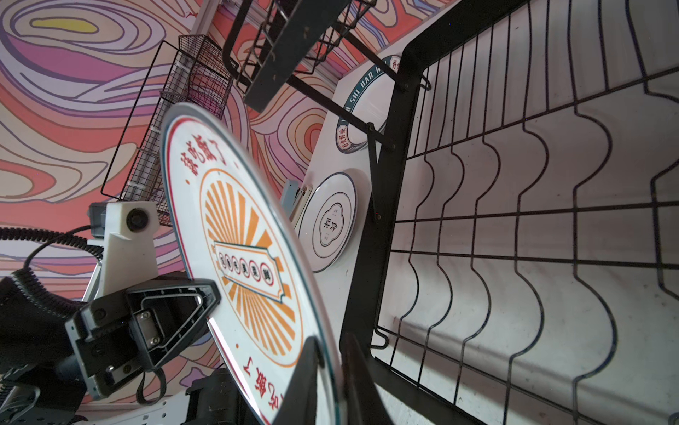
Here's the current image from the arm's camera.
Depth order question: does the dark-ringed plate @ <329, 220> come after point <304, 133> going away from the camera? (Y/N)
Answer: N
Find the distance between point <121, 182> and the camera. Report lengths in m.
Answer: About 0.555 meters
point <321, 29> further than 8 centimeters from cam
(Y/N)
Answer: Y
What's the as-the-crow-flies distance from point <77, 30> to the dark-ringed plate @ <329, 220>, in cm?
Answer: About 65.2 centimeters
